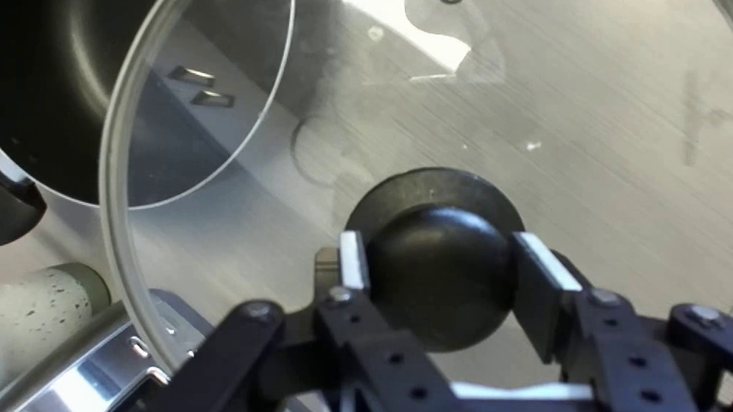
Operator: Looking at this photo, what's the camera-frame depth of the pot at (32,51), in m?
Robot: 0.393 meters
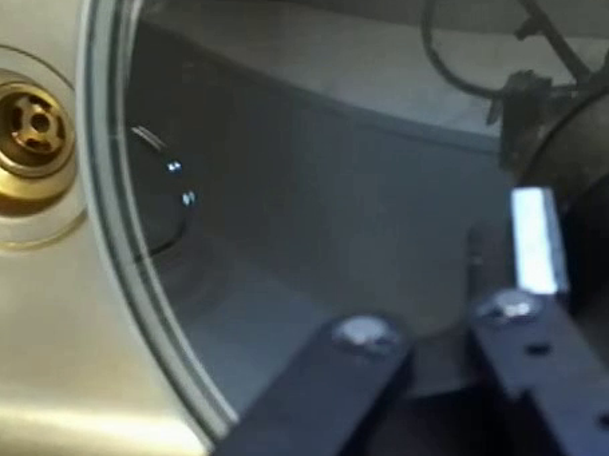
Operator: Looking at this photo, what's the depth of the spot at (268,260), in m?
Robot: 0.240 meters
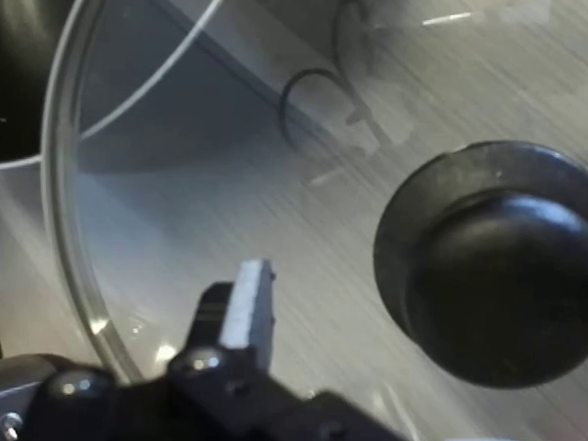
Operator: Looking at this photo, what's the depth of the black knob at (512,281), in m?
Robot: 0.151 meters
